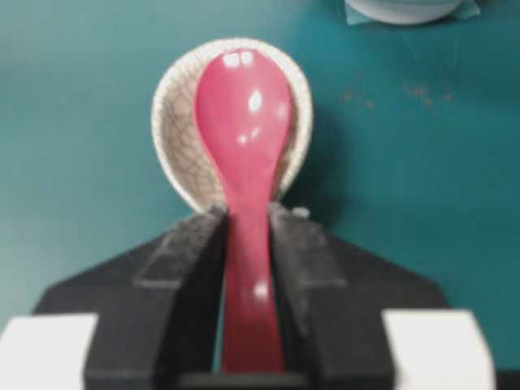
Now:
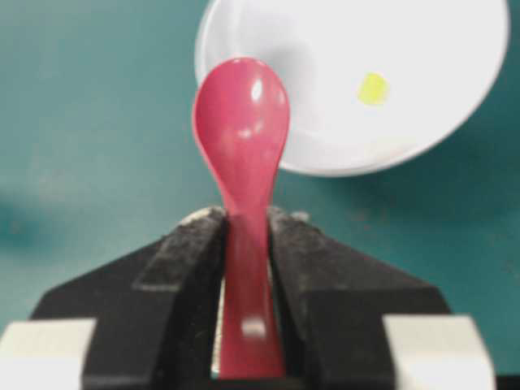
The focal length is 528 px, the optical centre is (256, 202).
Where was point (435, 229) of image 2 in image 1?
[519, 109]
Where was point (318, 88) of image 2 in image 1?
out of view
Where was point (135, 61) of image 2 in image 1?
out of view
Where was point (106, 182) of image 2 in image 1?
[91, 45]
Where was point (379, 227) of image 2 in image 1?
[448, 104]
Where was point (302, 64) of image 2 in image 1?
out of view
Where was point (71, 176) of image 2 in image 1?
[45, 38]
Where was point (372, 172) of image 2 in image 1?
[435, 51]
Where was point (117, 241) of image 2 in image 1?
[94, 104]
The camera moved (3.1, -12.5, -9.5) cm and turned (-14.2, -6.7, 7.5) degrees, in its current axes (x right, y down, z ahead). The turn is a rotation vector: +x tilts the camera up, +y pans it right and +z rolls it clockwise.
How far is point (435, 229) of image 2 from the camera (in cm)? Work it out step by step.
Same point in image 1: (519, 109)
Lens distortion: small
Corrected for the turn = (519, 109) rotated by (14.2, 6.7, -7.5) degrees = (604, -93)
Shift in y = -93 - 229 = -322 px
Pixels from centre = -93 - 202 = -295 px
Depth = (focal length × move down - pixels from centre × move ahead) / shift = (528 × (-12.5) - (-295) × (-9.5)) / (-322) = (-6600 - 2802.5) / (-322) = -9402.5 / (-322) = 29.2 cm
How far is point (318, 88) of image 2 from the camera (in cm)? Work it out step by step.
Same point in image 1: out of view, so can't triangulate
Depth ≈ 31.8 cm
